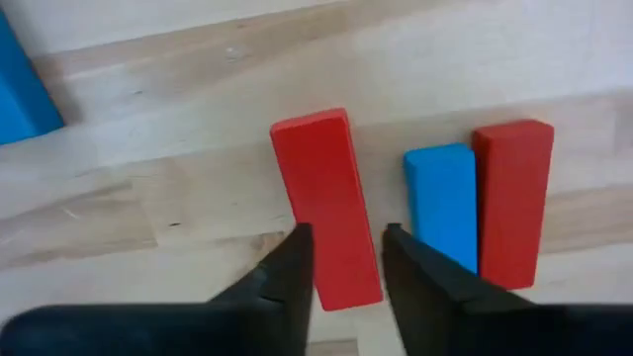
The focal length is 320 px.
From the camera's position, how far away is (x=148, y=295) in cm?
16.7

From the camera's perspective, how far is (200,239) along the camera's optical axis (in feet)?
0.500

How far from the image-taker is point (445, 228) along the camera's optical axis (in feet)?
0.429

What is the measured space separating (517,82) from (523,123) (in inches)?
0.63

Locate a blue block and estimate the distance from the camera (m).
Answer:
[442,202], 0.126 m

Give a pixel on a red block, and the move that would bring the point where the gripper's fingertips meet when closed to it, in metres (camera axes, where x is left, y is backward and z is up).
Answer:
(324, 202), offset (0.008, -0.015, 0.011)

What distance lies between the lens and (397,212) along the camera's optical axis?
0.146 metres

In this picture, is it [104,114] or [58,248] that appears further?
[58,248]

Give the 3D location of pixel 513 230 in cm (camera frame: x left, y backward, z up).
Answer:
(-8.2, -13.3, -2.1)

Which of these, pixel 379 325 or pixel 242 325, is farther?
pixel 379 325

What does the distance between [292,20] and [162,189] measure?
90mm

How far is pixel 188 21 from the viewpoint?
0.114 metres

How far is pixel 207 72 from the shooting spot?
0.122 metres

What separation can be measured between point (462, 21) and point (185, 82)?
10.5 centimetres

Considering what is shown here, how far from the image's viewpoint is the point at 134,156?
0.135 meters

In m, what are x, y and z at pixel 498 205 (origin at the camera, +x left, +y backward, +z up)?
(-0.073, -0.129, -0.010)

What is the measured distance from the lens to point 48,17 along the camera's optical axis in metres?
0.114

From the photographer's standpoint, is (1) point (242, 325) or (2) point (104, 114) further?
(2) point (104, 114)

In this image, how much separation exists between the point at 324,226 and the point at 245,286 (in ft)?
0.217
